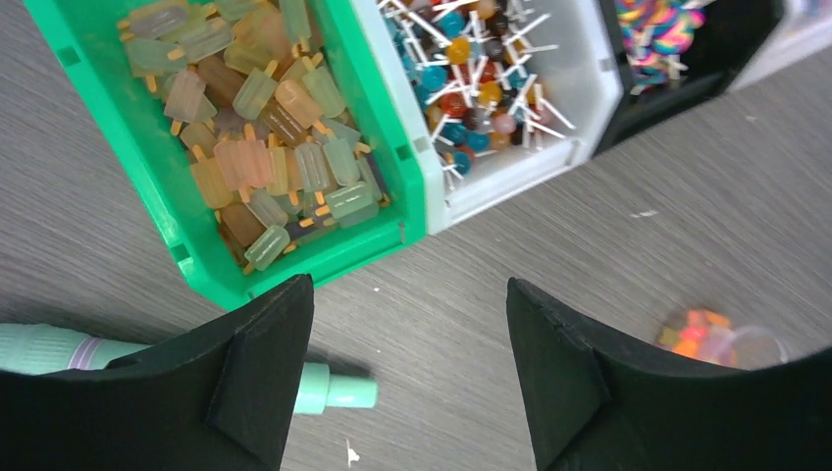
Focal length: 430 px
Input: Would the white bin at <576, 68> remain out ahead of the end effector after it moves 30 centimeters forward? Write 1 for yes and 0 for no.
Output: 0
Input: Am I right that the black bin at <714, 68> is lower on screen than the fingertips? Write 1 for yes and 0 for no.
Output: 0.
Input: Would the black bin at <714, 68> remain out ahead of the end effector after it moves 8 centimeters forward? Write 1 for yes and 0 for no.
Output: 1
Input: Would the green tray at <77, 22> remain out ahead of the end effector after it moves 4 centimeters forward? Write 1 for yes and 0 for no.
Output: 1
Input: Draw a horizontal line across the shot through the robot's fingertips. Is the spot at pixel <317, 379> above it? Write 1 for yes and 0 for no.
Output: 0.
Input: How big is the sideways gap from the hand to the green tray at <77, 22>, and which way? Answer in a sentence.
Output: The horizontal offset in the image from the tool tip to the green tray at <77, 22> is 13.6 centimeters to the left.
